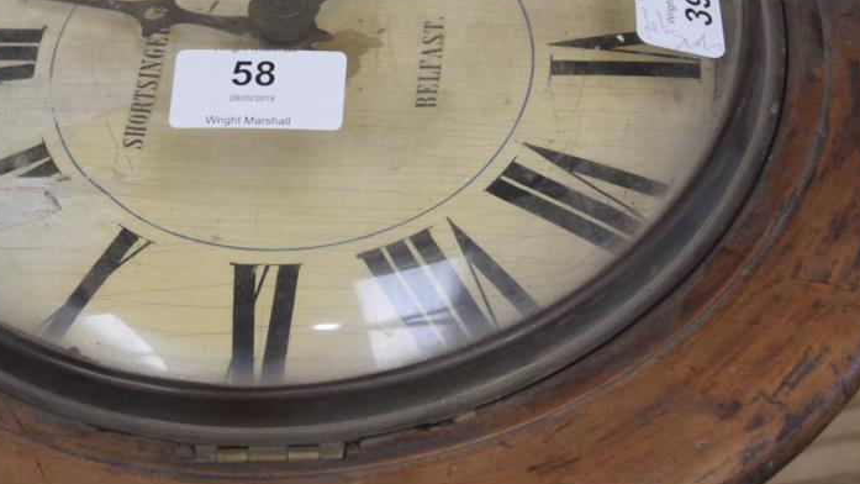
> How far away does the hour hand at column 148, row 11 sit from the point where this was shot, in centimetres? Number only.
70.2
> How far away does the round wooden clock case sit from the point where this was shot, in centimetres? Number only.
62.0
> How far away does the auction label at column 258, row 89 sit from the point where this was shot, in centimetres? Number only.
67.5
> How far away does the roman numeral at column 574, row 201 sit from the point where this was shot, in centimetres? Number only.
65.4
